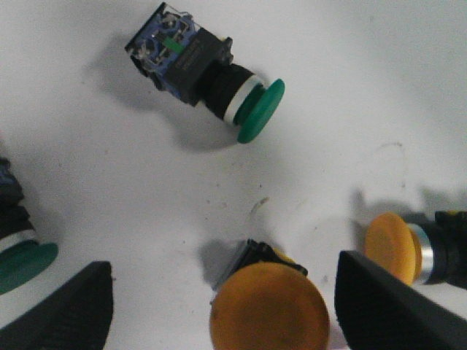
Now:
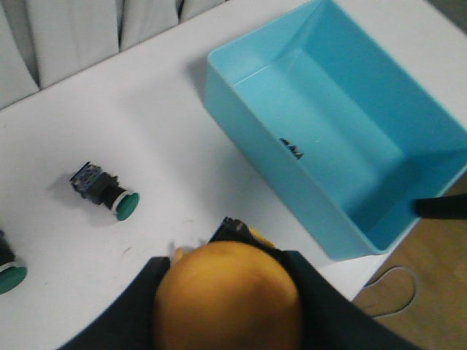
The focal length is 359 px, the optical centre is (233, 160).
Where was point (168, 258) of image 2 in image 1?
on the gripper
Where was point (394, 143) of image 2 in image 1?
out of view
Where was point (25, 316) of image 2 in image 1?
hidden
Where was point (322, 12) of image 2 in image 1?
out of view
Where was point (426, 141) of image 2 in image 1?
out of view
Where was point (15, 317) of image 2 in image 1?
hidden
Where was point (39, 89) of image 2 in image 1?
out of view
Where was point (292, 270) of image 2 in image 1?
on the gripper
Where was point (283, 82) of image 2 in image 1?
out of view
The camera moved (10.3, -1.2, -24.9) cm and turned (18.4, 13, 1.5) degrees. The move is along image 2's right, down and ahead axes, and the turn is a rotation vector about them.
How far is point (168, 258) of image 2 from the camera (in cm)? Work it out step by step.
Same point in image 1: it moves with the camera, so can't triangulate
Estimated depth ≈ 12.2 cm
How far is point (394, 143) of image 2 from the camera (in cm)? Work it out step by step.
Same point in image 1: out of view, so can't triangulate
Estimated depth ≈ 58.7 cm
